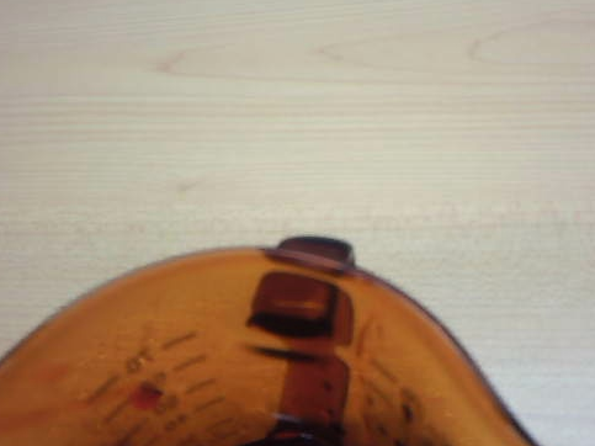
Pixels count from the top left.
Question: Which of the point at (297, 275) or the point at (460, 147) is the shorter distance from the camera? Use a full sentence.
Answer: When the point at (297, 275) and the point at (460, 147) are compared by distance to the camera, the closer is the point at (297, 275).

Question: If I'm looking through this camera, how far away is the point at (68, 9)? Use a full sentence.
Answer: The camera sees the point at (68, 9) at a depth of 0.300 m.

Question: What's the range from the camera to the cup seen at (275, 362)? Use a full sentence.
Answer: The cup seen at (275, 362) appears at a camera distance of 0.090 m.

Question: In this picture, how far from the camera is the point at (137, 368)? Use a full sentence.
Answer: The camera sees the point at (137, 368) at a depth of 0.083 m.

